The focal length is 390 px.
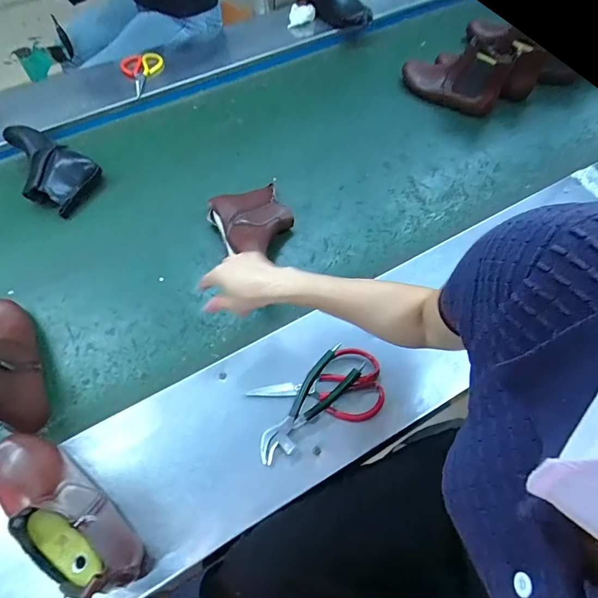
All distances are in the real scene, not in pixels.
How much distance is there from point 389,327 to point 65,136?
88.3 cm

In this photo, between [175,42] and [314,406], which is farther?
[175,42]

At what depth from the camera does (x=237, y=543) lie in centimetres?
48.6

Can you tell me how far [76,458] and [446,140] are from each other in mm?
950

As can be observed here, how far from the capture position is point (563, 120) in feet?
3.011

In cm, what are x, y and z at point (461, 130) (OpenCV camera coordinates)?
(38.2, -39.7, 92.6)

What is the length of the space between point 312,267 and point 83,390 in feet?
1.456

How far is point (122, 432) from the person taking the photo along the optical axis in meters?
0.566

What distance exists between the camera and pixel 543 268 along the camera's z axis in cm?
22.9

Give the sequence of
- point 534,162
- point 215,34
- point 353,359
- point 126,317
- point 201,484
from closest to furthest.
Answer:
point 201,484, point 353,359, point 126,317, point 534,162, point 215,34

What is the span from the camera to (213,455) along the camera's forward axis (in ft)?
1.808

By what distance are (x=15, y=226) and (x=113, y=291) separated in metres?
0.274

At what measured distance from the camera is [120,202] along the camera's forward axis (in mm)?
900

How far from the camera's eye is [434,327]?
1.580 feet

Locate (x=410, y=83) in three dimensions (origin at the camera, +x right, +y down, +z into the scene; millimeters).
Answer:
(280, -540, 983)

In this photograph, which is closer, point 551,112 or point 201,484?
point 201,484

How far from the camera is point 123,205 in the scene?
90.6 cm

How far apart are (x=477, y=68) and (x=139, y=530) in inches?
43.50

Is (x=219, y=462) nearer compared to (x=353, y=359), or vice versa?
(x=219, y=462)

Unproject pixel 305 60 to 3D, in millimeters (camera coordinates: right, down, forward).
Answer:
(18, -678, 1116)

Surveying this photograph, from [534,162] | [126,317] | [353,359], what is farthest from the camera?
[534,162]

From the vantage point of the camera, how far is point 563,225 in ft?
0.737

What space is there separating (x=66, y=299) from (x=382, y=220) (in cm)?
62.0
